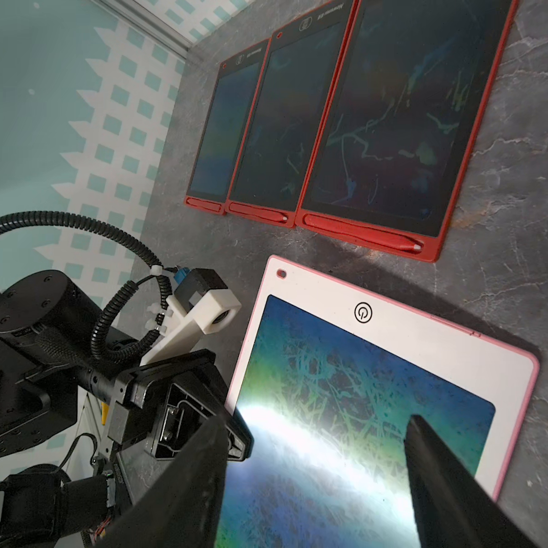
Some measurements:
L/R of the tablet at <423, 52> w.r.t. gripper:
right
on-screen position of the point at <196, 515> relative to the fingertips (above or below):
below
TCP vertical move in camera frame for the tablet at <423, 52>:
up
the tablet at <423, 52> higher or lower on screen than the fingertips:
higher
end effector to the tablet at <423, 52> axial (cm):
20.9
